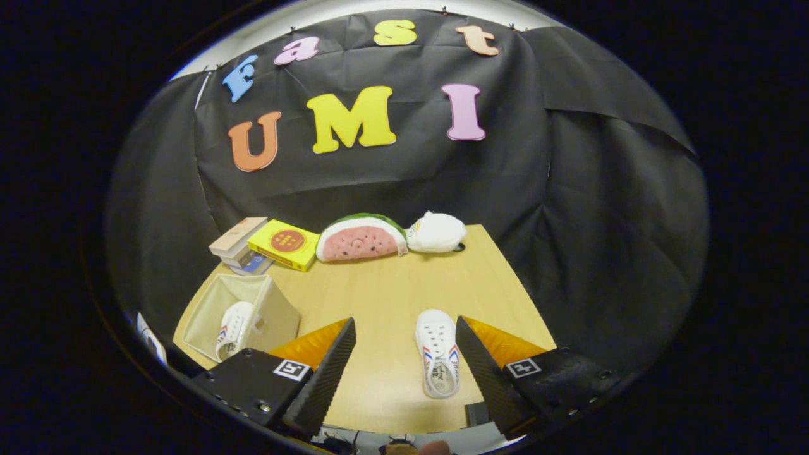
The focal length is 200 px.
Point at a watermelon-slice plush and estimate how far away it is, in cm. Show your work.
Pixel: (363, 236)
Edge pixels: (319, 239), (404, 232)
Size in the image = sqrt((404 - 319)**2 + (239 - 232)**2) = 85 px
True size ~ 27.7 cm
Distance from the camera = focal length * true size / size in the image = 200 * 27.7 / 85 = 65.2 cm
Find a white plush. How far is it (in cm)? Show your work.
Pixel: (437, 232)
Edge pixels: (406, 231), (466, 231)
Size in the image = 466 - 406 = 60 px
True size ~ 18.9 cm
Distance from the camera = focal length * true size / size in the image = 200 * 18.9 / 60 = 63.0 cm
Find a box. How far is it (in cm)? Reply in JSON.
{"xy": [282, 241], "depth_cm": 62.8}
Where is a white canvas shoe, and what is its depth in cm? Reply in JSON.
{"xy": [437, 345], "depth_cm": 30.3}
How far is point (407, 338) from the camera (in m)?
0.37
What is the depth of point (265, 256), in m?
0.62
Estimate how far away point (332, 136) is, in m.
0.73
